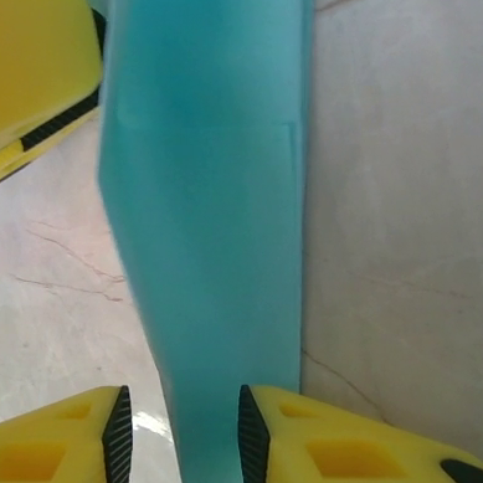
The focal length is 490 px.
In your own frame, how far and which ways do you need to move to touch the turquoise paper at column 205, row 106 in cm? 0.4 right, then 5.2 up, then 2.4 forward
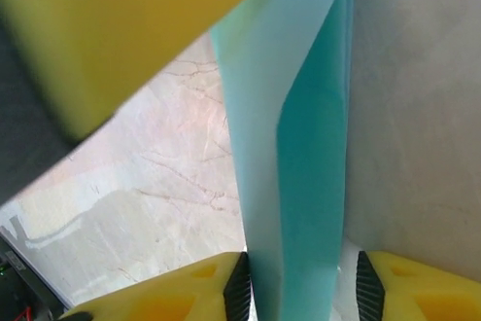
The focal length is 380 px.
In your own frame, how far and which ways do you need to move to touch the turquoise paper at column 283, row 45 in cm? 0.4 left, then 5.2 up, then 1.3 forward
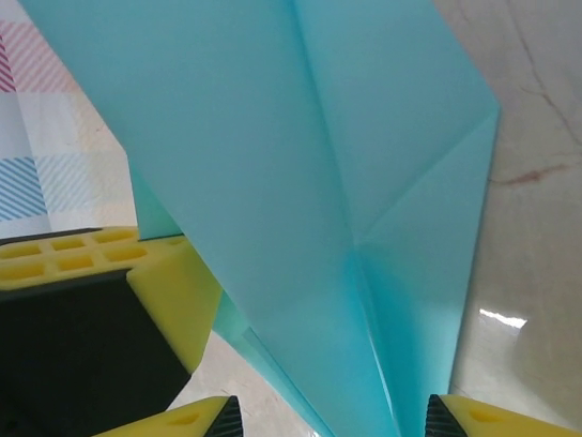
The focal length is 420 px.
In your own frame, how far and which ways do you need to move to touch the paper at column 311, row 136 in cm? 0.6 left, then 5.1 up, then 5.1 forward
